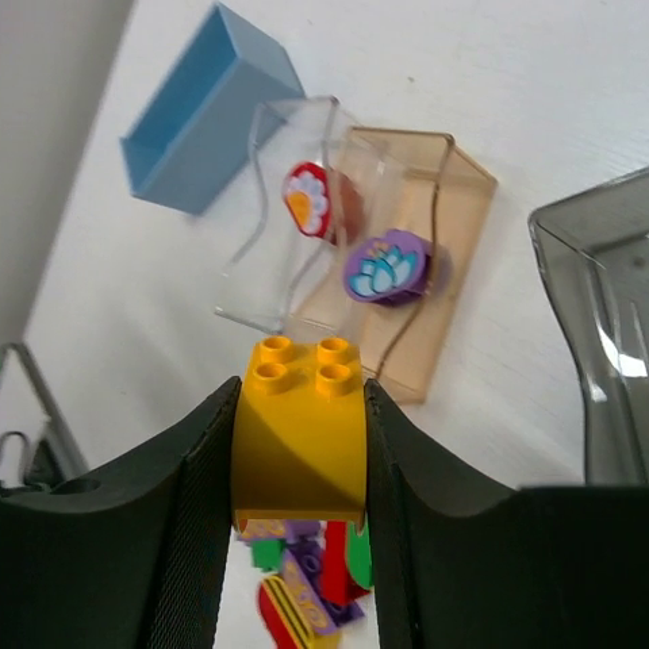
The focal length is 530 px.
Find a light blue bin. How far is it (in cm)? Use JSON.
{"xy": [185, 148], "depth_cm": 45.6}
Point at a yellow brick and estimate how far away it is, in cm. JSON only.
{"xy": [300, 460], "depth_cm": 12.1}
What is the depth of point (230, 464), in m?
0.120
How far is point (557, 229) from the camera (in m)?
0.255
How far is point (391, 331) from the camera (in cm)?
37.2
